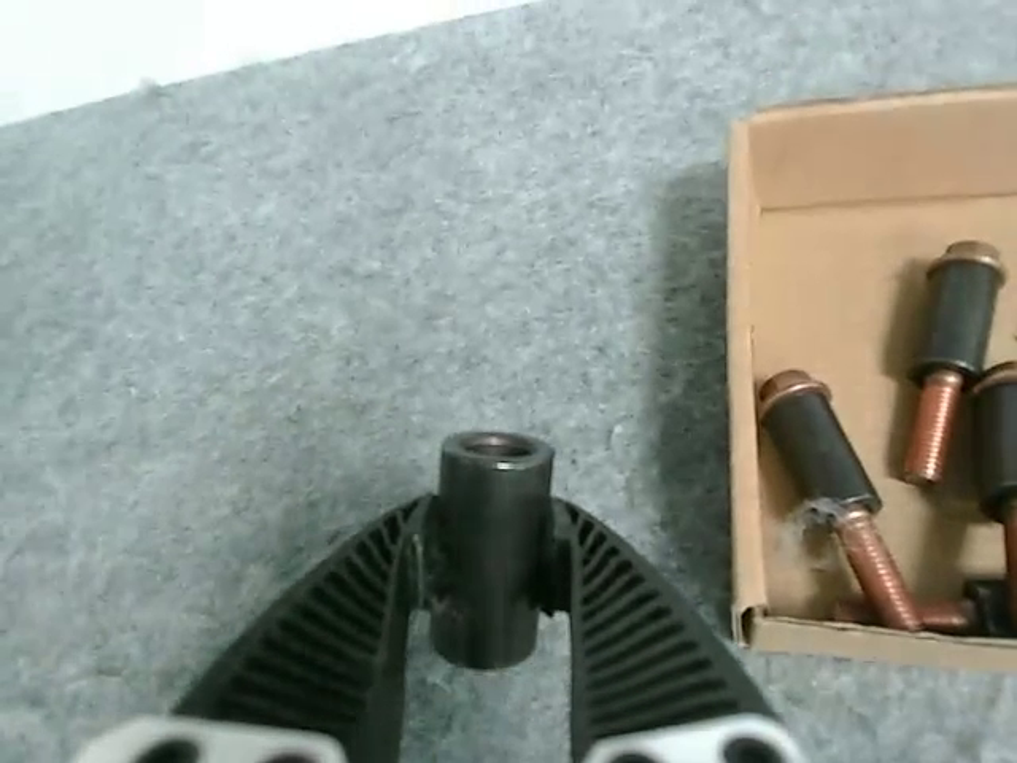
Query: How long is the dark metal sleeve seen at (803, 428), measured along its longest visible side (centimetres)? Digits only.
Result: 3.3
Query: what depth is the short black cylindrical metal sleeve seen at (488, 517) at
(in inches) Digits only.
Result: 4.7
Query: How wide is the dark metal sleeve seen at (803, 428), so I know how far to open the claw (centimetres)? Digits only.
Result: 1.6
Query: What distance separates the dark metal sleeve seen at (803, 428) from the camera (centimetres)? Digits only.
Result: 18.9
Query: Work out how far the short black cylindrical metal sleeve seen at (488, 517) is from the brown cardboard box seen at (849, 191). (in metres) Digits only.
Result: 0.184
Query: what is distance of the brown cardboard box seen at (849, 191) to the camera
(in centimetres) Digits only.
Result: 23.7
